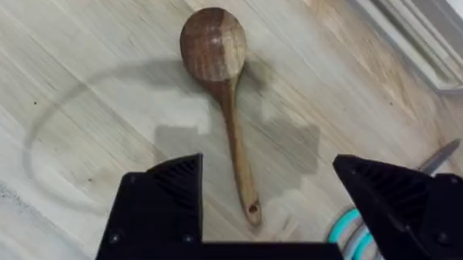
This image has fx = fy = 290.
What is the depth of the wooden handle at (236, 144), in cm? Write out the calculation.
Real span ≈ 15.0 cm
Edges: (225, 95), (255, 225)
Span in the image = √((255 − 225)² + (225 − 95)²) = 133 px
Depth = focal length × real span / span in the image = 290 × 15.0 / 133 = 32.7 cm
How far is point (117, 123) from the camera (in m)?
0.316
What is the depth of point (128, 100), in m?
0.315
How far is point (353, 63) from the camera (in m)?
0.333
